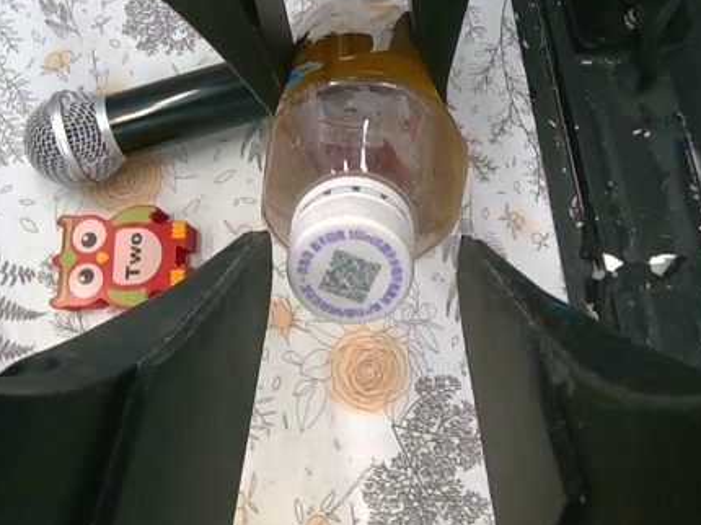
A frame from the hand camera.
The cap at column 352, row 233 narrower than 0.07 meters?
Yes.
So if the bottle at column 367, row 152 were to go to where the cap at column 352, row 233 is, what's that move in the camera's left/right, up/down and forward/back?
Left 0.003 meters, then down 0.019 meters, then back 0.027 meters.
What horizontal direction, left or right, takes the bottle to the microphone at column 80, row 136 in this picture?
Left.
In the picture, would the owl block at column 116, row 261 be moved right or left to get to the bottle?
Right.
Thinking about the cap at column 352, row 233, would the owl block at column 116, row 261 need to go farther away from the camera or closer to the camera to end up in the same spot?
Closer.
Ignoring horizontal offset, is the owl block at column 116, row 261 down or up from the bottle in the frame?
Down.
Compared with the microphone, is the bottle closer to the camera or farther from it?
Closer.
